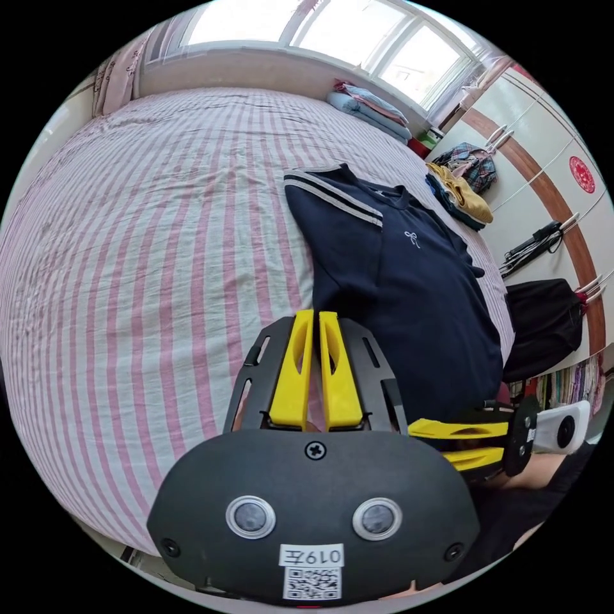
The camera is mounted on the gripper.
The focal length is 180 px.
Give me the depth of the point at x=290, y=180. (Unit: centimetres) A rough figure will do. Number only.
35
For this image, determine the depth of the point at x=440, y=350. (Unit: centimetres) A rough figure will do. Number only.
34
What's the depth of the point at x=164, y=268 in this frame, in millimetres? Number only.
214
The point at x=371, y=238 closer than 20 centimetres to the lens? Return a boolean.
false
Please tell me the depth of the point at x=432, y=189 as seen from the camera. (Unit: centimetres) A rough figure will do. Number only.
83
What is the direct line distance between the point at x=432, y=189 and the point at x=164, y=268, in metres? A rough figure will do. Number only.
1.35
